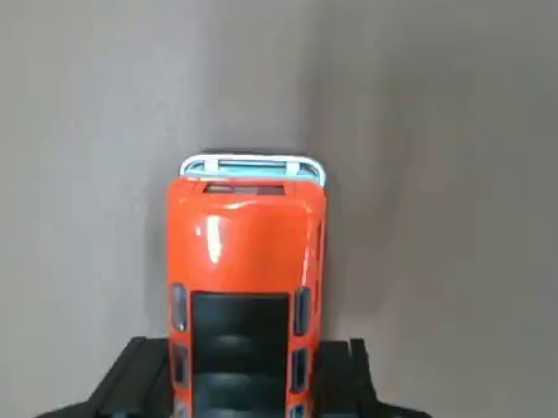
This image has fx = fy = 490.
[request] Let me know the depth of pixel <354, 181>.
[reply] ~16.8 cm
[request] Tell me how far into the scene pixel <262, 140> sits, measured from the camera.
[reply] ~16.5 cm
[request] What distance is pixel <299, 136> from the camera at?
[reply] ~16.5 cm
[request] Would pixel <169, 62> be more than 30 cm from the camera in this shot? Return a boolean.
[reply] false
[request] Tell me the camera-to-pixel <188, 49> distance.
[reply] ~16.0 cm
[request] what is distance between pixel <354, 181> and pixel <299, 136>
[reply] ~2.5 cm
